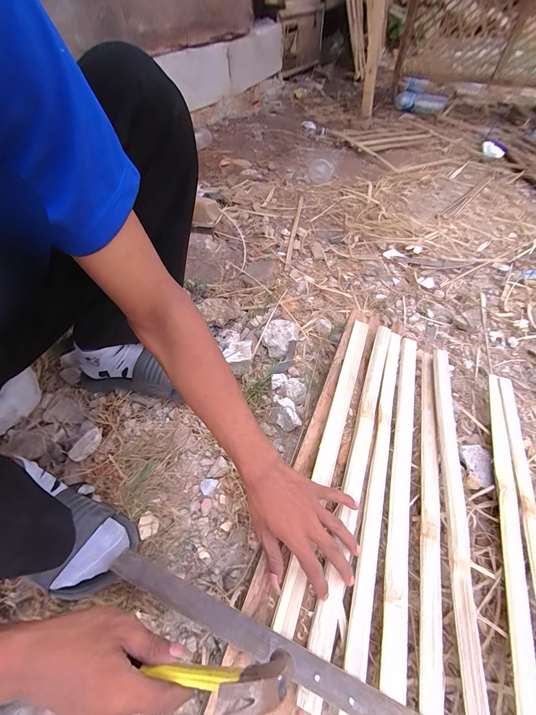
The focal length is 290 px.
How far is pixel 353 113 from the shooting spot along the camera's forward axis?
1.998 m

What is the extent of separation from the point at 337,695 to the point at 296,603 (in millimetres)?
81

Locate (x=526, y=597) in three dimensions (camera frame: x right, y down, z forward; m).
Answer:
(0.335, 0.311, 0.377)

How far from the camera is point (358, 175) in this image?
4.353 feet

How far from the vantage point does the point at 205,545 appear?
16.28 inches

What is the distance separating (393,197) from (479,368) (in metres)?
0.886

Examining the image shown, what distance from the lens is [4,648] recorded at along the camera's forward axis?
230mm

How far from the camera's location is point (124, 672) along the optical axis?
0.240 metres

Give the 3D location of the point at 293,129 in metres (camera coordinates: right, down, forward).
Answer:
(0.146, -1.326, 1.692)

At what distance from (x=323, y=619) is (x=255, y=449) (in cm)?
20.6

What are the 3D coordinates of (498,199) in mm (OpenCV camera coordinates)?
(1034, -709, 1304)

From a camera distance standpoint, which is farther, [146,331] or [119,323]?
[119,323]

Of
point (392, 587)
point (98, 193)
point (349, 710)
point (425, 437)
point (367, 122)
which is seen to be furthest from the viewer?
point (367, 122)

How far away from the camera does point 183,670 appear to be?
0.257m

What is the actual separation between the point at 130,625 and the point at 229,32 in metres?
2.322

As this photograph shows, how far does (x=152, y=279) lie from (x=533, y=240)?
1304mm

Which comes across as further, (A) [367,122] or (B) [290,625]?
(A) [367,122]

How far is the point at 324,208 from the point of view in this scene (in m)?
1.047

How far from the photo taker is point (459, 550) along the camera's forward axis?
0.376 meters

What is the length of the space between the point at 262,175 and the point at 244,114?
2.639 feet

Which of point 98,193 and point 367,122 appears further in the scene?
point 367,122

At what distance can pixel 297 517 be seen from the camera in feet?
1.106

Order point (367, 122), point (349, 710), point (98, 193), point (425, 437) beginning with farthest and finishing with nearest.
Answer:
point (367, 122) → point (425, 437) → point (349, 710) → point (98, 193)
